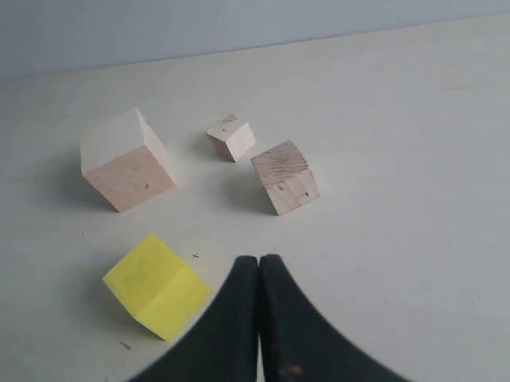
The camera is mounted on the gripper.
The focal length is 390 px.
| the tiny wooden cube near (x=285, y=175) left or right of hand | Right |
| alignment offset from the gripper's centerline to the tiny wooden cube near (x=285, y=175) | 0.033 m right and 0.060 m down |
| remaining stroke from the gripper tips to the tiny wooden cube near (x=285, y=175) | 0.258 m |
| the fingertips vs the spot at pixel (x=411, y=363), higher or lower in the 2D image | Higher |
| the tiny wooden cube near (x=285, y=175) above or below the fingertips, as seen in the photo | Above |
